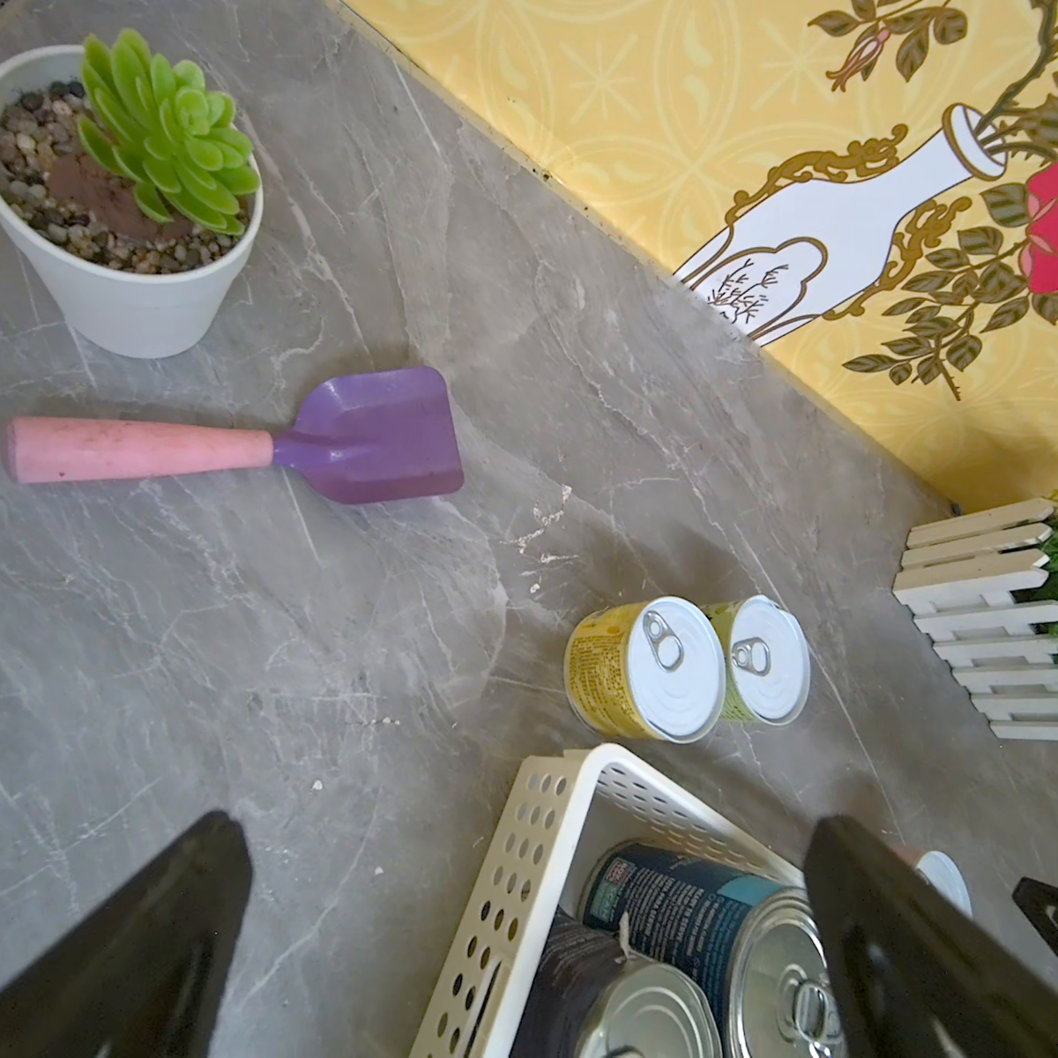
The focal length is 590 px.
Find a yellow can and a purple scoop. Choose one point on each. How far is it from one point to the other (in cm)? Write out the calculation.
Yellow can: pixel (645, 655), depth ≈ 32.7 cm
Purple scoop: pixel (368, 443), depth ≈ 32.5 cm
Offset in the image plane ≈ 18.8 cm
Depth offset = 32.7 − 32.5 = 0.2 cm
Total distance = √(offset in the image plane² + depth offset²) = √(18.8² + 0.2²) = 18.8 cm
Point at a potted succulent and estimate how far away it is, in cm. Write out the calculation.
Location: (110, 156)
Opposite edges: (24, 254), (236, 110)
Apparent size = √((236 − 24)² + (254 − 110)²) = 256 px
True size ≈ 8.9 cm
Depth = focal length × true size ÷ apparent size = 590 × 8.9 ÷ 256 = 20.5 cm
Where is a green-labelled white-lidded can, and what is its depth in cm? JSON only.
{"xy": [769, 666], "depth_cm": 37.4}
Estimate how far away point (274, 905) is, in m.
0.27
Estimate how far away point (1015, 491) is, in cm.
67.0
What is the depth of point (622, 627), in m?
0.33
